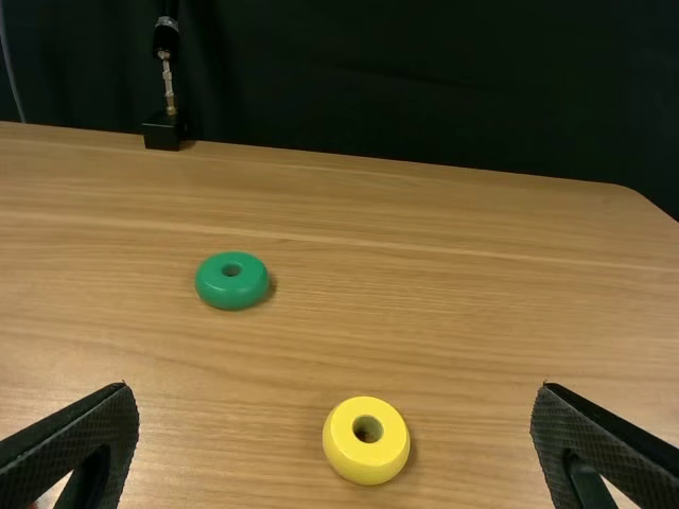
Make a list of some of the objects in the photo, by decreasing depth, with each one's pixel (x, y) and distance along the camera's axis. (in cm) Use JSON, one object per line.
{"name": "black box", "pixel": [162, 130], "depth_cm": 54.2}
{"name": "green ring", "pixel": [230, 280], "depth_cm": 31.9}
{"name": "yellow ring", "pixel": [366, 440], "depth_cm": 23.3}

